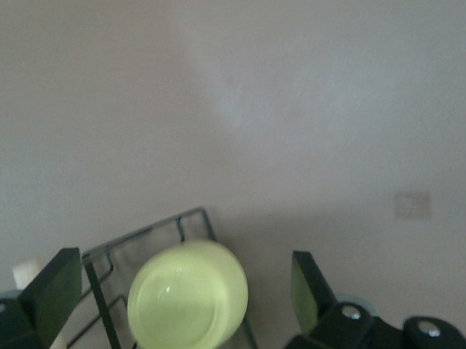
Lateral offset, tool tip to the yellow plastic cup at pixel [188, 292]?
Just about 0.3 centimetres to the left.
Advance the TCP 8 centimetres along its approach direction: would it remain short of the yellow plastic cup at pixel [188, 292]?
No.
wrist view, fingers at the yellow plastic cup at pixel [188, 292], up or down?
The gripper should go down.
